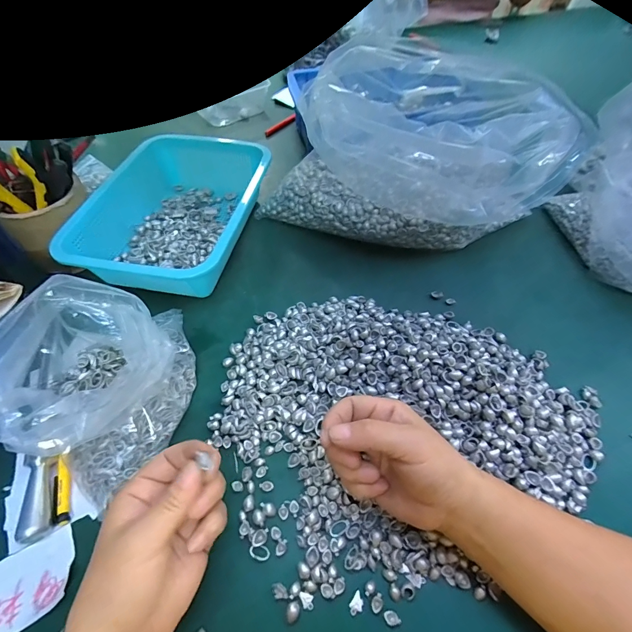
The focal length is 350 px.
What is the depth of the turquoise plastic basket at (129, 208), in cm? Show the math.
Edges: (191, 135), (126, 288)
Actual span ≈ 22.1 cm
Apparent span = √((191 - 126)² + (288 - 135)²) = 166 px
Distance = focal length × actual span / apparent span = 350 × 22.1 / 166 = 46.6 cm
